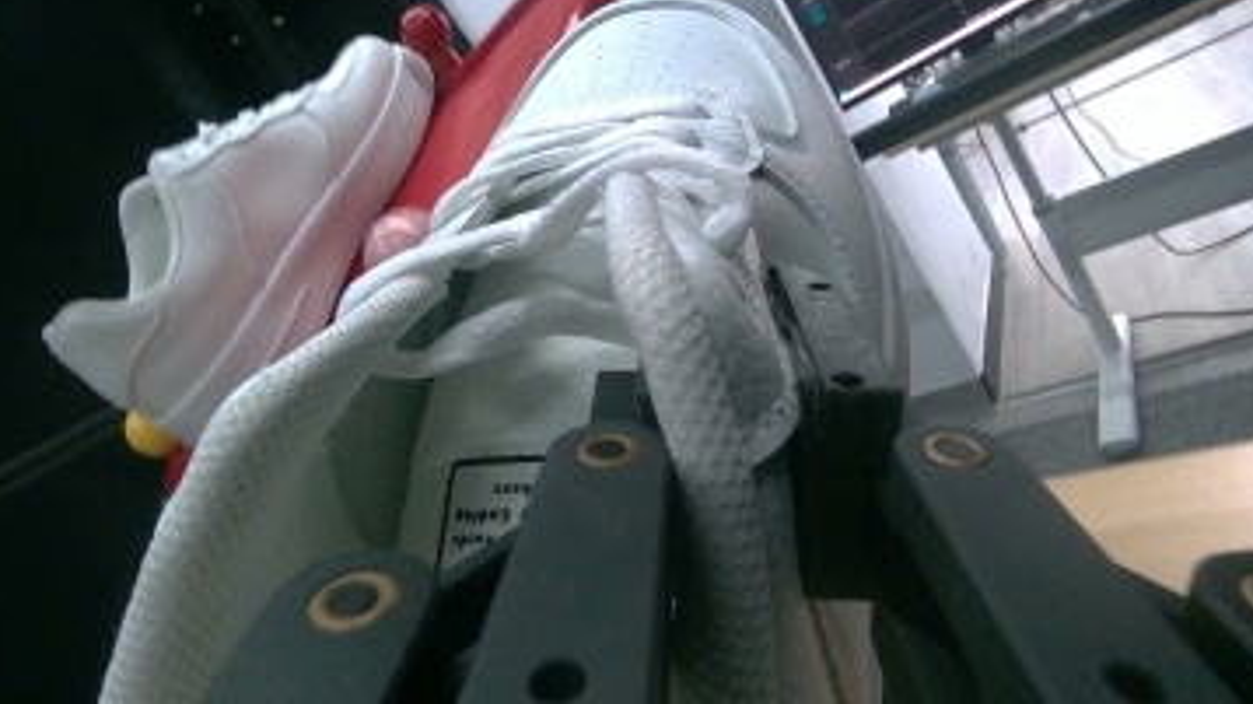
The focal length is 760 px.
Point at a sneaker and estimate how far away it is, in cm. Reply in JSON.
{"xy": [253, 204], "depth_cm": 38.2}
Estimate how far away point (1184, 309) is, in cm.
171.3
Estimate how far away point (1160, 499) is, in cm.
44.5
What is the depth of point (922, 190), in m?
1.986
